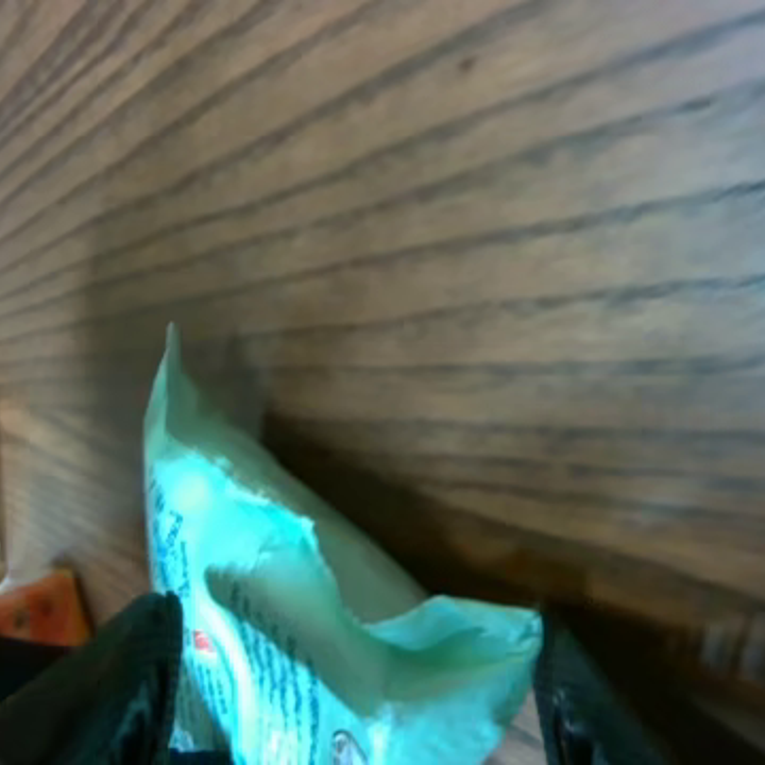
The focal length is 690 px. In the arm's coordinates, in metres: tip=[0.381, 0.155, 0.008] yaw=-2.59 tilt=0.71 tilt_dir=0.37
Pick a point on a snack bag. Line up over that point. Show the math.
Snack bag: pixel (349, 670)
Where the gripper would land: (362, 632)
Offset right in the image: about 0.004 m
Offset up in the image: about 0.000 m
Image right, in the arm's axes = (cos(yaw), sin(yaw)) = (cos(-2.59), sin(-2.59)) = (-0.852, -0.524)
Image up, in the arm's axes = (-sin(yaw), cos(yaw)) = (0.524, -0.852)
Move = offset right * image right + offset up * image up = 0.004 * (-0.852, -0.524) + 0.000 * (0.524, -0.852) = (-0.003, -0.002) m
Target = tip + move = (0.381, 0.155) + (-0.003, -0.002) = (0.378, 0.153) m
Length of the move = sqrt((-0.003)^2 + (-0.002)^2) = 0.004 m
Already lined up (within 0.02 m)? 0.004 < 0.02, so yes
